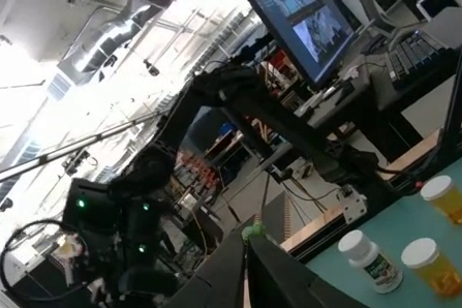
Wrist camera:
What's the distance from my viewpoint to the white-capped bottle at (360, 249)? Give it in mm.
around 485 millimeters
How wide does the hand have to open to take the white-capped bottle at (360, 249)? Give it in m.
around 0.037 meters
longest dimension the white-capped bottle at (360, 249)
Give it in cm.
around 10.1 centimeters
